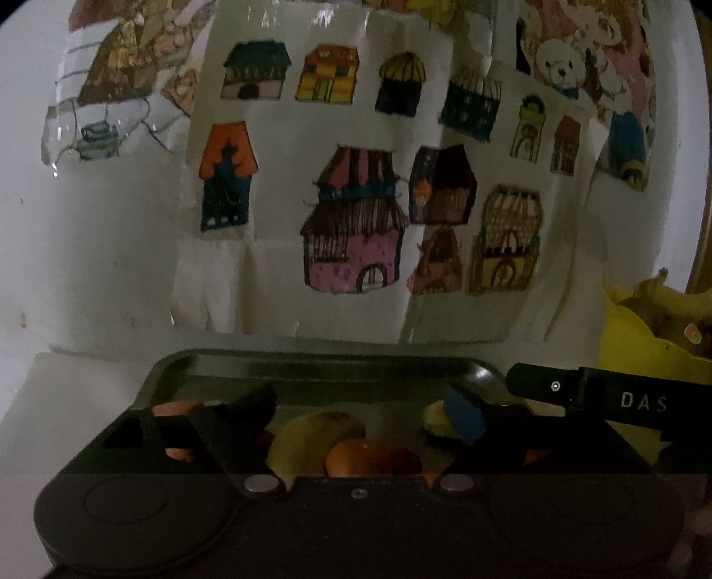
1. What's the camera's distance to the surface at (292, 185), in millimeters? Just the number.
227
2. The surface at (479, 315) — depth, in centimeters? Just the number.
30.1
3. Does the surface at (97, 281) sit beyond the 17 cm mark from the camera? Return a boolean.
True
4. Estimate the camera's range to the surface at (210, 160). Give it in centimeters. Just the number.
20.7
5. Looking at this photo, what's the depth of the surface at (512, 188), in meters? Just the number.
0.261
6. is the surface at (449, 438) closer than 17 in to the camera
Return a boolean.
True
